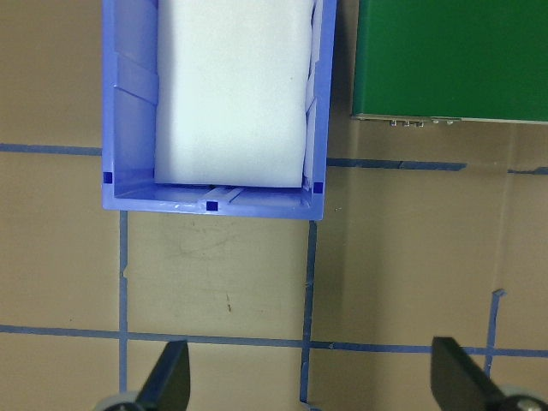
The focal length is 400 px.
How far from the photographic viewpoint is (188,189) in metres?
0.45

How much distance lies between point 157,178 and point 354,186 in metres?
0.24

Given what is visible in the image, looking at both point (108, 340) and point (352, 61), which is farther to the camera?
point (108, 340)

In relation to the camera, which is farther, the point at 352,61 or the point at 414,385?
the point at 414,385

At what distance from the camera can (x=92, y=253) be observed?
50.9 cm

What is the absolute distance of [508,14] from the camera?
1.293ft

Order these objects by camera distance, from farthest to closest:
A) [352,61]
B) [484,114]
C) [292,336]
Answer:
[292,336]
[352,61]
[484,114]

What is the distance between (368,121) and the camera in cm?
47.8

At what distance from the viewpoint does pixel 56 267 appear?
51.3cm

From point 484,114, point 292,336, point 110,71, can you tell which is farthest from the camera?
point 292,336

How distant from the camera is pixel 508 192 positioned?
19.15 inches

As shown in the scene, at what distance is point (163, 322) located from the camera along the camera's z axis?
518mm

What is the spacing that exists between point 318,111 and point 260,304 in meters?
0.27

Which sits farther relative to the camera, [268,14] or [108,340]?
[108,340]

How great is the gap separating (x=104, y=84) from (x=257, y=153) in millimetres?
173

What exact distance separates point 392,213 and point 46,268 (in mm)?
449

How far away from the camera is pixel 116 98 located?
1.165 feet

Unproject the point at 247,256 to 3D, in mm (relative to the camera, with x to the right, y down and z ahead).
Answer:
(-38, 64, 504)

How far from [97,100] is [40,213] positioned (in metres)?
0.16

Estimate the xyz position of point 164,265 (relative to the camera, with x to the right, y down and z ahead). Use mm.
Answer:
(-145, 76, 509)

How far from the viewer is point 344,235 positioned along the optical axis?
1.634 feet

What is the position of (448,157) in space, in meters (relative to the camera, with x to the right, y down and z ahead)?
(0.208, -0.059, 0.482)

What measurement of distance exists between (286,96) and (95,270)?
0.33 metres
